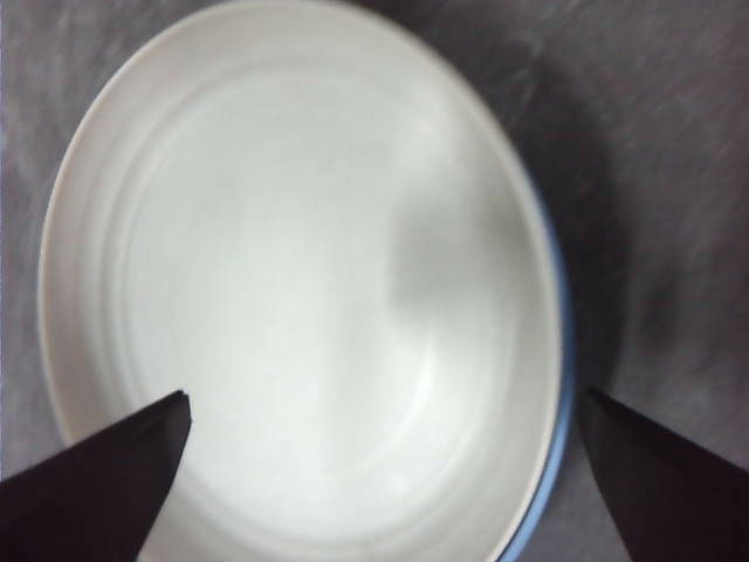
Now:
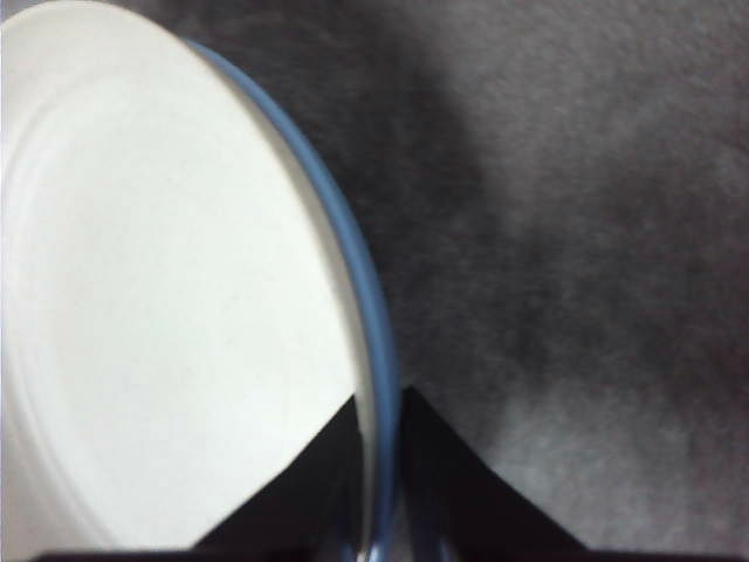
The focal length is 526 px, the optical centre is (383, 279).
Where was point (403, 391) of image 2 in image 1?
on the gripper
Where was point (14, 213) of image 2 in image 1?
out of view
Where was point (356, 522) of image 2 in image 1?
on the gripper
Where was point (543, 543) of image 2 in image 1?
on the gripper
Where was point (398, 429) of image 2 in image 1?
on the gripper
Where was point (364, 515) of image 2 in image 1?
on the gripper
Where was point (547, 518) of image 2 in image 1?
on the gripper
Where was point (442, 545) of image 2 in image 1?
on the gripper
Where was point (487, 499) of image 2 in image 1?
on the gripper
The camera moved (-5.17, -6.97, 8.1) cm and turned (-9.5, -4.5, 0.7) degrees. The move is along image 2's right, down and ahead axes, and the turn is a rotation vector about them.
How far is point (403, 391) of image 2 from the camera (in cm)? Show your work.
Same point in image 1: it moves with the camera, so can't triangulate
Depth ≈ 11.8 cm
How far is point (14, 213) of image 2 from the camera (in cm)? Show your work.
Same point in image 1: out of view, so can't triangulate
Depth ≈ 19.7 cm
